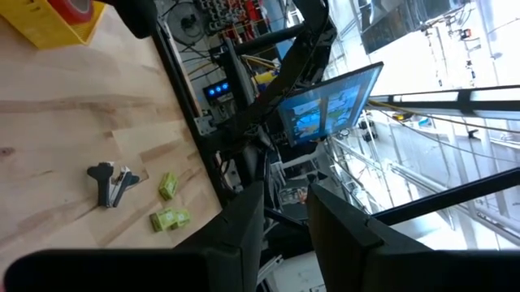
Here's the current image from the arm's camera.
Considering the yellow basket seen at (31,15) and the box seen at (168,182), the one nearest the gripper tips turns out to be the yellow basket.
